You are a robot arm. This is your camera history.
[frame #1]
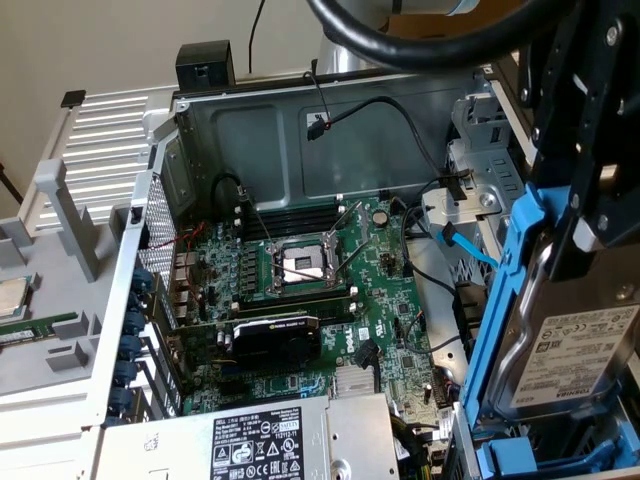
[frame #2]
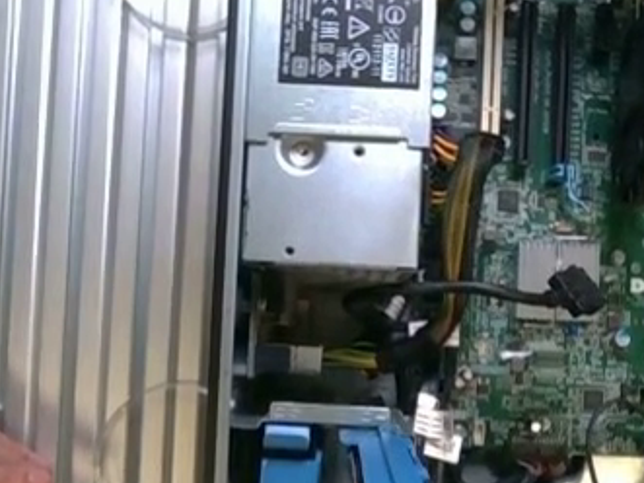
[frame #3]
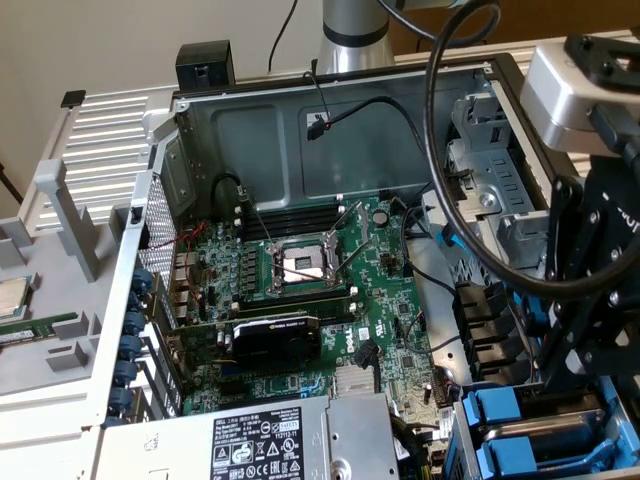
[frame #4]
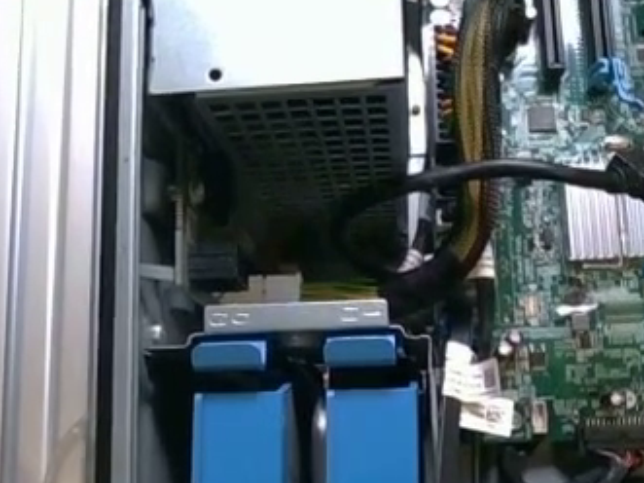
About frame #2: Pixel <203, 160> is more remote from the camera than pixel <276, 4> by 17.3 centimeters.
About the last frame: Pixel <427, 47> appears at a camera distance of 33.1 centimeters.
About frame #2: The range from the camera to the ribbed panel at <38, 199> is 45.9 centimeters.
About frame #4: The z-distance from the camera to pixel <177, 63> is 19.5 centimeters.
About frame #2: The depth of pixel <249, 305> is 29.6 centimeters.
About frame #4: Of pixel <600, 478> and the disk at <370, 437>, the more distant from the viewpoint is pixel <600, 478>.
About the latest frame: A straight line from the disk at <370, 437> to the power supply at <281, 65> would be 9.2 centimeters long.
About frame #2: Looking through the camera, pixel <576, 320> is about 41.2 centimeters away.
